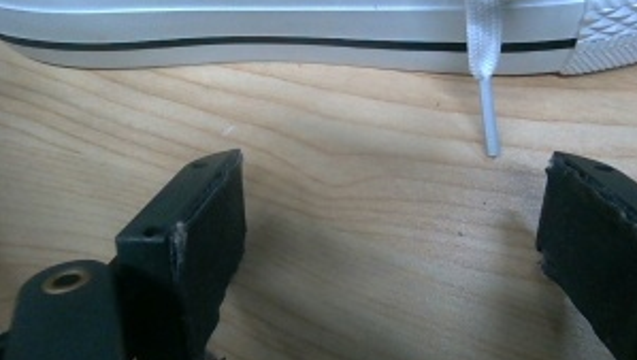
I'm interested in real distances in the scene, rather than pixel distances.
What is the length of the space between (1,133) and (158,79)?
0.043 metres

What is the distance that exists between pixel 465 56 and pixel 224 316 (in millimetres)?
88

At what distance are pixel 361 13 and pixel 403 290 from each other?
0.218 ft

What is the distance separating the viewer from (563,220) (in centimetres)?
8.2

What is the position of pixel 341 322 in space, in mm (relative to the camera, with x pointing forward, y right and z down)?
(102, 5, 31)

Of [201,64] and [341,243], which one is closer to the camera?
[341,243]

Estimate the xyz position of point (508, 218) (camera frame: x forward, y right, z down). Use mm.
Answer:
(109, 46, 9)

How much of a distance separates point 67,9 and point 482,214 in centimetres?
11.0

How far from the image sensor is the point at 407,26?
0.372ft

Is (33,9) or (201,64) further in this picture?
(201,64)

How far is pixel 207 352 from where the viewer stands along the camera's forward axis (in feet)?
0.338

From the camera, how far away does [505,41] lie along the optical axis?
4.37 inches

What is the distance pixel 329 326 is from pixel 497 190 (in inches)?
2.05

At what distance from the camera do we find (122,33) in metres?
0.119

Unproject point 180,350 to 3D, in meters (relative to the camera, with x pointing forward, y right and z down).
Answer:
(0.070, -0.020, 0.025)

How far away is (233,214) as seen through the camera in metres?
0.088

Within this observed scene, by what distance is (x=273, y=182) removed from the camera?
0.117m

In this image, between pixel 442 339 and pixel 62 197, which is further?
pixel 62 197

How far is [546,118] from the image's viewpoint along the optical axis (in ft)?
0.392

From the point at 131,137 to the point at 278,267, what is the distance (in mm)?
54

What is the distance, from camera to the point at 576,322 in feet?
0.320
